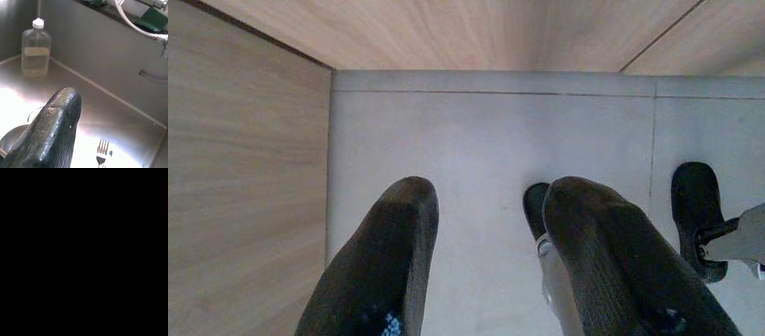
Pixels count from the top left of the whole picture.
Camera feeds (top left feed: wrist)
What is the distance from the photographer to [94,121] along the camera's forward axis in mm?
518

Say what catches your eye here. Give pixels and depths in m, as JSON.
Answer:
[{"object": "fork", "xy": [100, 155], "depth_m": 0.434}]

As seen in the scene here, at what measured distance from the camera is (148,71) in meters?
0.507

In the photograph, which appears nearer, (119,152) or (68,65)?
(119,152)

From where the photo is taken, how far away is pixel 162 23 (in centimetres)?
47.1

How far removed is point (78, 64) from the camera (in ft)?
2.116

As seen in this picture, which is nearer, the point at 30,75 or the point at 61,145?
the point at 61,145

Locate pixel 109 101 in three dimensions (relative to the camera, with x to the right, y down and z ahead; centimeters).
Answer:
(7.8, 5.3, 58.8)

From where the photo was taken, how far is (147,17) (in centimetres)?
48.3

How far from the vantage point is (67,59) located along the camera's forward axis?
2.182ft

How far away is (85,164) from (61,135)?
38.4 cm

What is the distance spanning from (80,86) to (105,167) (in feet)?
0.911

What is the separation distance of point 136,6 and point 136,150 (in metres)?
0.367

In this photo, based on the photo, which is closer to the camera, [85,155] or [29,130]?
[29,130]

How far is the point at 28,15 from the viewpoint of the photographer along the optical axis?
610 millimetres

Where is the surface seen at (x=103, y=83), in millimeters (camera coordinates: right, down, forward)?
(64, -2, 616)

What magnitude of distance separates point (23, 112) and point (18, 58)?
0.741 ft

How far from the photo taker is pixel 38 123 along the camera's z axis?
6.6cm
